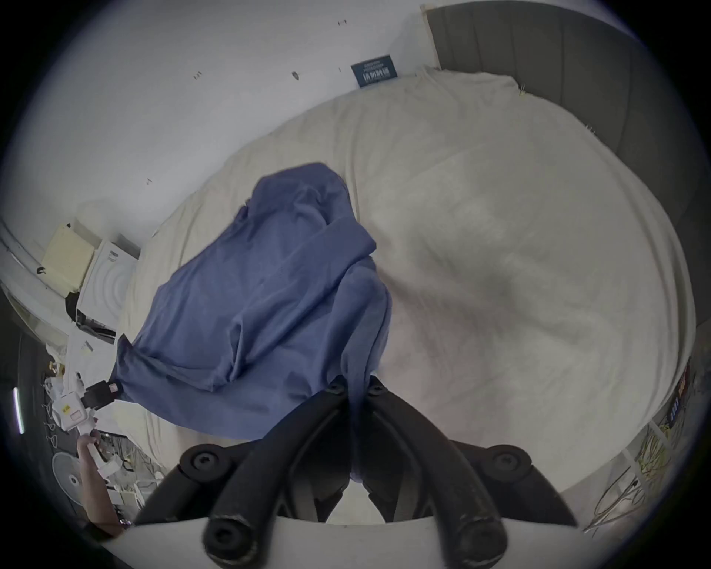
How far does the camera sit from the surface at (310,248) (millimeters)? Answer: Approximately 227 mm
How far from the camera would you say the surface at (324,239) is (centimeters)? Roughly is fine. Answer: Approximately 23 cm
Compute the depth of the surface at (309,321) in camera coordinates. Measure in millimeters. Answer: Approximately 212 mm
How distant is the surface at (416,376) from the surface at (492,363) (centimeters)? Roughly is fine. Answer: Approximately 7 cm
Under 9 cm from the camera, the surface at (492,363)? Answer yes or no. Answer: No
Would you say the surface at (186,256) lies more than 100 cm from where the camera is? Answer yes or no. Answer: No
